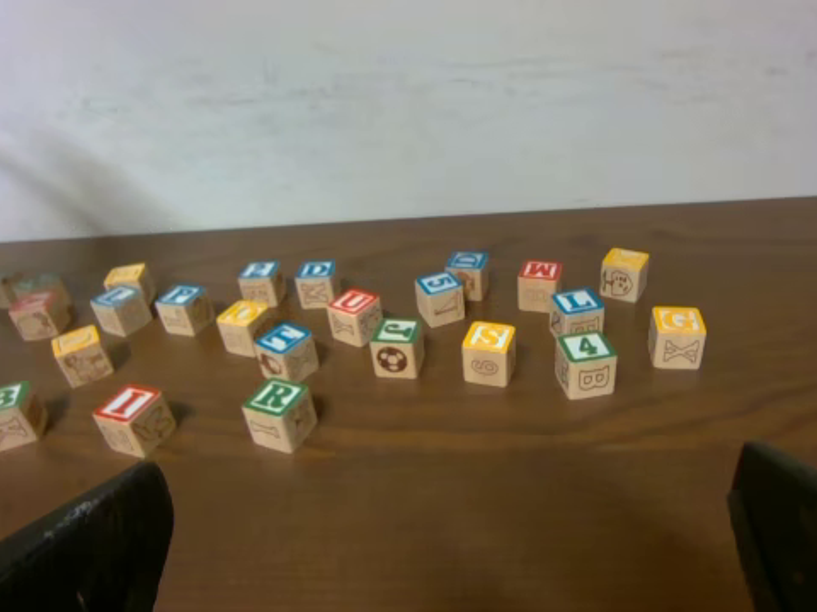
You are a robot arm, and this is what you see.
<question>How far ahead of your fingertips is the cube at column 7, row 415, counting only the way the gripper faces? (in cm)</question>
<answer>About 21.0 cm.</answer>
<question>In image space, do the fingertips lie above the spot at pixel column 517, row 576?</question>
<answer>Yes.</answer>
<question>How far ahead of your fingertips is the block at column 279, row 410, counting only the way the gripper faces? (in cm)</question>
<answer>About 19.2 cm.</answer>
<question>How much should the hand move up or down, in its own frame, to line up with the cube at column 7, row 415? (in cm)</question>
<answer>Down: 13.6 cm.</answer>
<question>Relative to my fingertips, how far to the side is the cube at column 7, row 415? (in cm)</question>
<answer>Left: 27.3 cm.</answer>
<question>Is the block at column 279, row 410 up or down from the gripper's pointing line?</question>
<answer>Down.</answer>
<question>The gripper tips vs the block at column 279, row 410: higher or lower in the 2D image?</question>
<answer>Lower.</answer>
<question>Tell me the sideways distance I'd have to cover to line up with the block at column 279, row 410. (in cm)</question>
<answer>Left: 9.3 cm.</answer>
